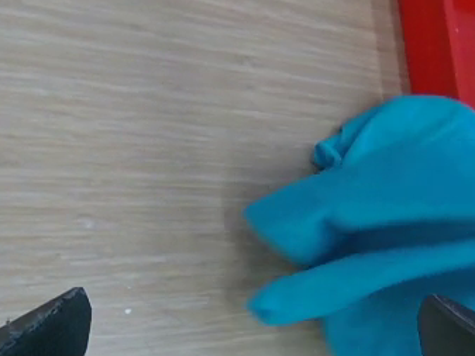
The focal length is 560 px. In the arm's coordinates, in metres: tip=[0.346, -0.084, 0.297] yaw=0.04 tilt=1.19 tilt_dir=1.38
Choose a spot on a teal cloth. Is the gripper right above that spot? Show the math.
Teal cloth: at (408, 215)
Going straight down, the gripper lands at: (62, 346)
Error right in the image ≈ 0.177 m
Error up in the image ≈ 0.079 m
Image right, in the arm's axes = (cos(yaw), sin(yaw)) = (cos(0.04), sin(0.04)) = (0.999, 0.040)
Image up, in the arm's axes = (-sin(yaw), cos(yaw)) = (-0.040, 0.999)
Move = error right × image right + error up × image up = 0.177 × (0.999, 0.040) + 0.079 × (-0.040, 0.999) = (0.174, 0.086) m
New position = tip + move = (0.346, -0.084) + (0.174, 0.086) = (0.520, 0.002) m
Length of the move = √(0.174² + 0.086²) = 0.194 m
Lined up (within 0.02 m)? 0.194 ≥ 0.02, so no
